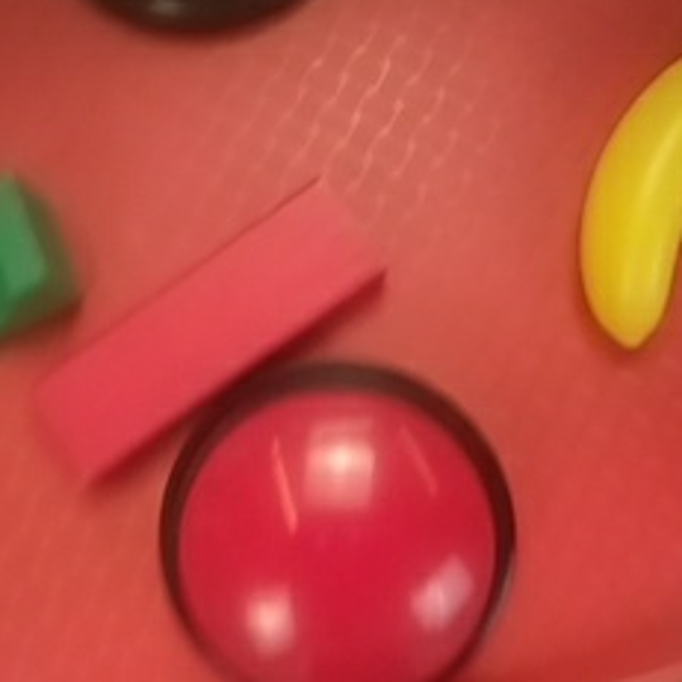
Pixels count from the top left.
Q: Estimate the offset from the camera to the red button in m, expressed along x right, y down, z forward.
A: -0.002, 0.037, 0.225
